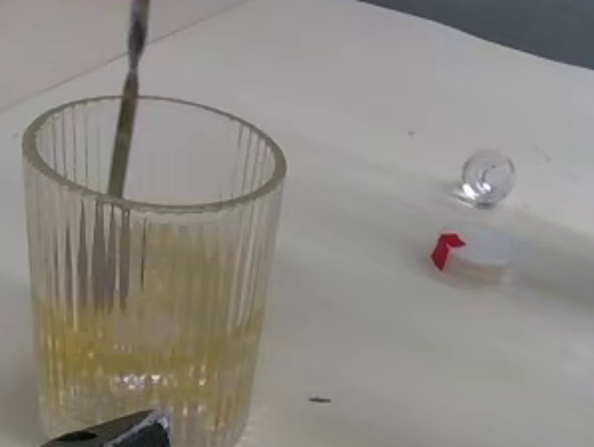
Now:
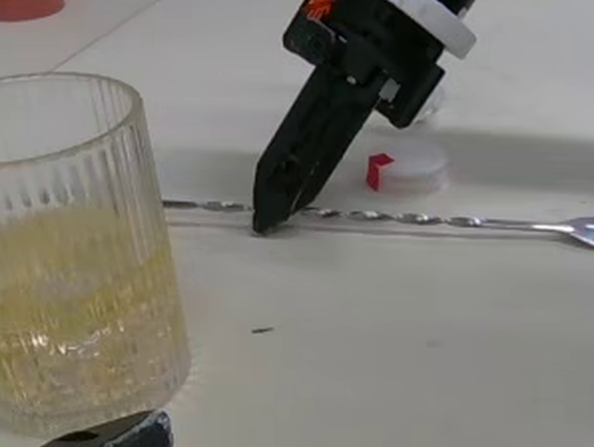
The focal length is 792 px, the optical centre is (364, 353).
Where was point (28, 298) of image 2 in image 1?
[116, 332]
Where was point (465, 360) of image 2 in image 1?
out of view
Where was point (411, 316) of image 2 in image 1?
[469, 414]
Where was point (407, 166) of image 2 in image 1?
[477, 254]
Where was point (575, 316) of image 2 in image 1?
out of view
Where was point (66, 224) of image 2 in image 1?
[180, 270]
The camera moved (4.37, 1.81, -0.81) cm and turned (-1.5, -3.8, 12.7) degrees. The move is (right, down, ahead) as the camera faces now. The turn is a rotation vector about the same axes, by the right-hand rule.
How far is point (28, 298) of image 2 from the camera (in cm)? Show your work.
Same point in image 1: (116, 332)
Lens distortion: small
Without the rotation = (116, 332) rotated by (1.5, 3.8, -12.7) degrees = (171, 360)
Shift in x = 171 − 28 = 143 px
Pixels from centre = 171 − 364 = -193 px
Depth = (focal length × move right − pixels from centre × move ahead) ÷ shift = (792 × 4.37 − (-193) × (-0.81)) ÷ 143 = (3461.04 − 156.33) ÷ 143 = 3304.71 ÷ 143 = 23.1 cm
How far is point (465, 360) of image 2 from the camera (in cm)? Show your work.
Same point in image 1: out of view, so can't triangulate
Estimated depth ≈ 28.0 cm
